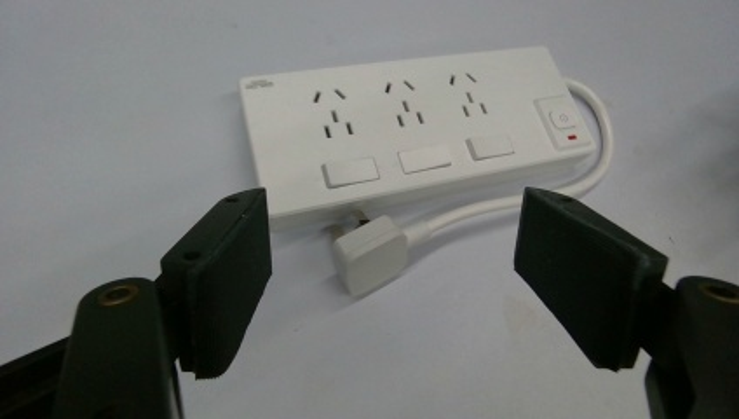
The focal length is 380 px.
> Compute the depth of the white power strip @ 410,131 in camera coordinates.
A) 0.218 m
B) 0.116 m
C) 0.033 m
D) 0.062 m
A) 0.218 m
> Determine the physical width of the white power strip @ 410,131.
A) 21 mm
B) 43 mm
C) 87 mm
C) 87 mm
